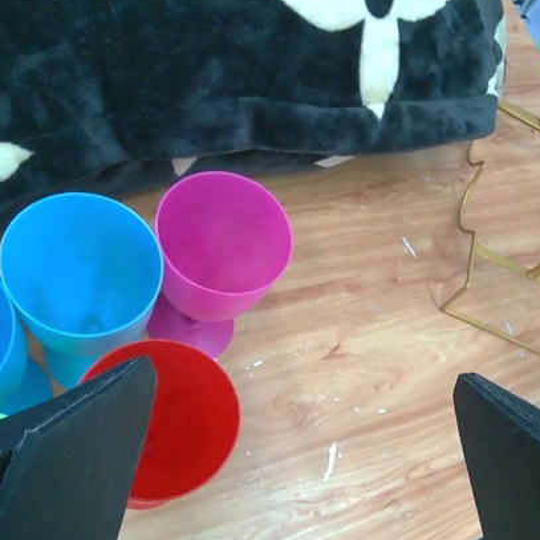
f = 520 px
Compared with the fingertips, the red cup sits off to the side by 6.8 centimetres to the left.
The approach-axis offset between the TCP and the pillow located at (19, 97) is 20.6 centimetres.
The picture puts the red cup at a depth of 31.6 centimetres.
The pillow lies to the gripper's left.
